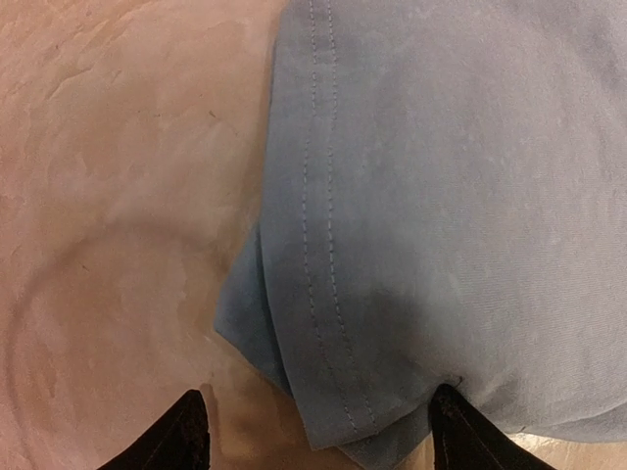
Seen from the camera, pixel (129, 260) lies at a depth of 10.6 centimeters.
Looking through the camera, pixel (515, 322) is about 8.8 centimeters away.
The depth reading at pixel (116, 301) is 10.5 centimeters.
